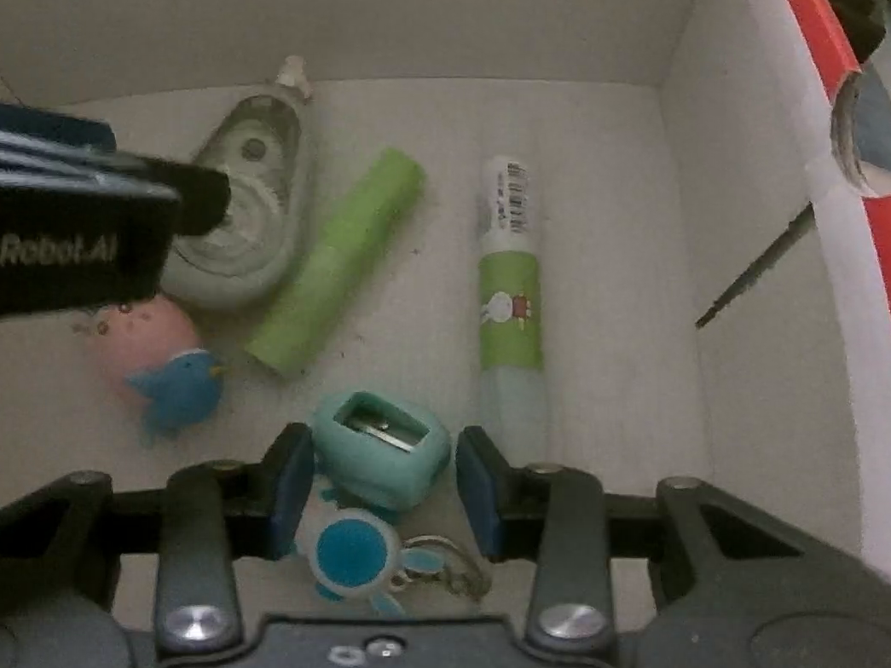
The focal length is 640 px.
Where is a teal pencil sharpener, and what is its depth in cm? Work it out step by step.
Position in the image: (383, 450)
Opposite edges: (314, 415), (436, 476)
Span in the image = √((436 − 314)² + (476 − 415)²) = 136 px
Real span ≈ 3.5 cm
Distance from the camera = focal length × real span / span in the image = 640 × 3.5 / 136 = 16.5 cm
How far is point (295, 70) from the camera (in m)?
0.219
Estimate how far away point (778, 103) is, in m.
0.125
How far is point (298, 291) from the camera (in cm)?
18.8
